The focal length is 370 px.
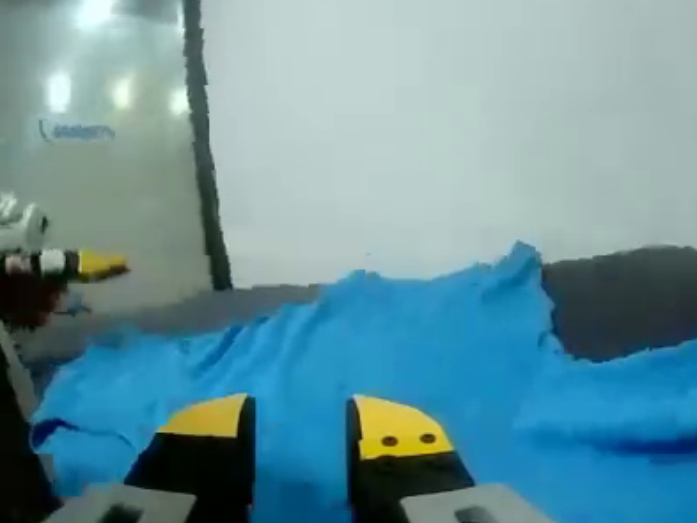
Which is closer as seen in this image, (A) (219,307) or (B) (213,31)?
(A) (219,307)

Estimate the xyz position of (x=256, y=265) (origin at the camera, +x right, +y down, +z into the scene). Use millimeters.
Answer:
(-283, 13, 1132)

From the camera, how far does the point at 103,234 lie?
3.051 feet

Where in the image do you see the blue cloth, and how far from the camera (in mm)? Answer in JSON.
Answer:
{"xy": [451, 371], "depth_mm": 254}

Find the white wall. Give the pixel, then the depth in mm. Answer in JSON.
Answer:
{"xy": [540, 32], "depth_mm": 527}

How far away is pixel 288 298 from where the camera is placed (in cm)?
77.1

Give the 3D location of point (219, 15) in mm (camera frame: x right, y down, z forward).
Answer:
(-444, -875, 1065)

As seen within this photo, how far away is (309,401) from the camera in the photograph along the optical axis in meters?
0.247

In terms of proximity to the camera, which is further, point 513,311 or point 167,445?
point 513,311

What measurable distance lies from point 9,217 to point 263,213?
2.506 feet

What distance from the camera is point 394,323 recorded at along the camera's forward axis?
414 millimetres

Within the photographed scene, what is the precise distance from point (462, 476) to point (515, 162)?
25.82 inches

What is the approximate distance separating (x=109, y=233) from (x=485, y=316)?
3.379 ft

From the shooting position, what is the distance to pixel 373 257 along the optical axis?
2.811 ft

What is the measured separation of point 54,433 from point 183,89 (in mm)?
1257

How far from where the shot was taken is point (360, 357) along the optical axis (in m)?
0.322

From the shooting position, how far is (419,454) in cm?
8.0

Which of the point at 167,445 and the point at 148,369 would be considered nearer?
the point at 167,445

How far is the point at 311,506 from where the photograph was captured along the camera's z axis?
137 mm
